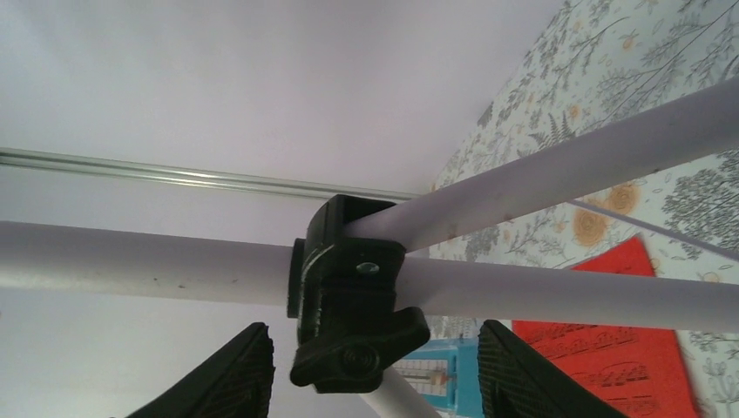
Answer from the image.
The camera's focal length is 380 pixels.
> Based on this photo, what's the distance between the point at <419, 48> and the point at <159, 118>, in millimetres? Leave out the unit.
468
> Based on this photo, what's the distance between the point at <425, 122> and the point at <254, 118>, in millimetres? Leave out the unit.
296
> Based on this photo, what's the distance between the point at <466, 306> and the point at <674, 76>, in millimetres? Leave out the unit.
292
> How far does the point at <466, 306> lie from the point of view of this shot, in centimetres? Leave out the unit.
11.6
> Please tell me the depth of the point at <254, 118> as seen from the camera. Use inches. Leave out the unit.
25.5
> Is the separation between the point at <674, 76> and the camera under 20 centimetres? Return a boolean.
False
